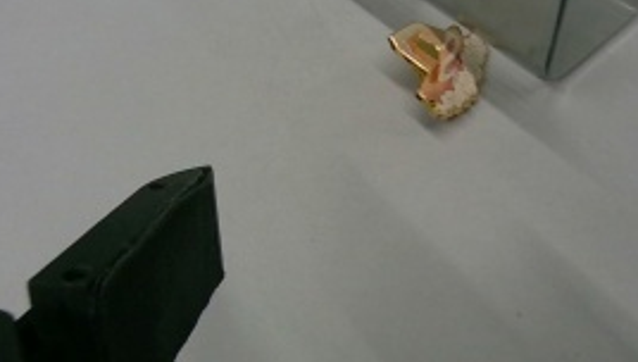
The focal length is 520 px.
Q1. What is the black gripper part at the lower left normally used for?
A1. It is normally used for grasping and holding objects.

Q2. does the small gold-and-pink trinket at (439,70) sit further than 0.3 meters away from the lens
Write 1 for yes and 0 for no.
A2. 0

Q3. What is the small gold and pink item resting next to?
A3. A clear, transparent object

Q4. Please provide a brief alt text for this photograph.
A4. A dark gripper finger and a small shiny ornament are seen on a pale surface near a transparent object.

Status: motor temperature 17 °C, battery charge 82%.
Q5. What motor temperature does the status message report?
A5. 17 °C

